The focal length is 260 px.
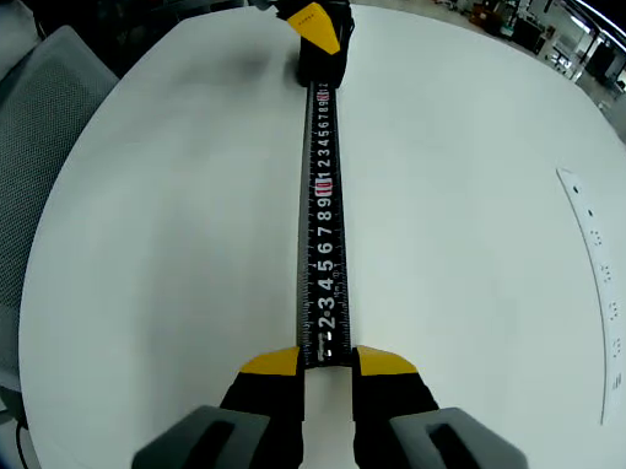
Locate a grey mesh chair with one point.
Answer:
(7, 157)

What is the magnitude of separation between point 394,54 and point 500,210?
0.242m

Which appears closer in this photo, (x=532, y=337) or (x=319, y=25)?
(x=532, y=337)

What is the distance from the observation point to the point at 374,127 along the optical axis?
201 mm

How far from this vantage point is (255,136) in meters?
0.194

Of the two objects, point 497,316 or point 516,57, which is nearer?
point 497,316

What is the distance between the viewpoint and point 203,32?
0.312 m

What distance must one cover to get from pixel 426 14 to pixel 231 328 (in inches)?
161.02

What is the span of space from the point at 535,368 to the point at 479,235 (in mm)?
115

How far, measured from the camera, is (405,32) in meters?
0.313

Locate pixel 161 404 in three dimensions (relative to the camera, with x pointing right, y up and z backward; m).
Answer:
(-0.094, -0.103, -0.113)

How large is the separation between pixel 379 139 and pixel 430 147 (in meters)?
0.044

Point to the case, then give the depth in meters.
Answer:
(320,66), 0.199 meters

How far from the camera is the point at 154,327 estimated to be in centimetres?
13.3

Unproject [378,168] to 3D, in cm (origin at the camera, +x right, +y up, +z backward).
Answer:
(4.8, 4.8, -18.2)

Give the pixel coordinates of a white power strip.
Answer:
(604, 282)

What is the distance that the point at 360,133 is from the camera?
0.197 meters

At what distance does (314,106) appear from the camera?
19.4 cm

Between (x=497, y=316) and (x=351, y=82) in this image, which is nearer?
(x=497, y=316)

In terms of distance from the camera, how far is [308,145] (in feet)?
0.578
